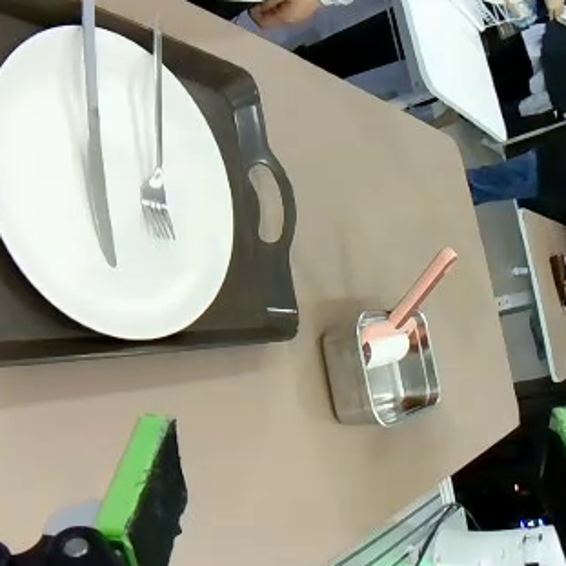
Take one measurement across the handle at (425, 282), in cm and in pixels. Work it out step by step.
True span ≈ 11.0 cm
Edges: (391, 325), (452, 250)
Span in pixels = √((452 − 391)² + (325 − 250)²) = 97 px
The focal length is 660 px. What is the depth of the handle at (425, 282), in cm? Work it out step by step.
Distance from the camera = focal length × true span ÷ span in pixels = 660 × 11.0 ÷ 97 = 74.8 cm
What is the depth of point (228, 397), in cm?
56.7
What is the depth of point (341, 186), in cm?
84.9
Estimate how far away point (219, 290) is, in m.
0.591
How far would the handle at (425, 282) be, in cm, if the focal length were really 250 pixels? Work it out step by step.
Distance from the camera = focal length × true span ÷ span in pixels = 250 × 11.0 ÷ 97 = 28.4 cm
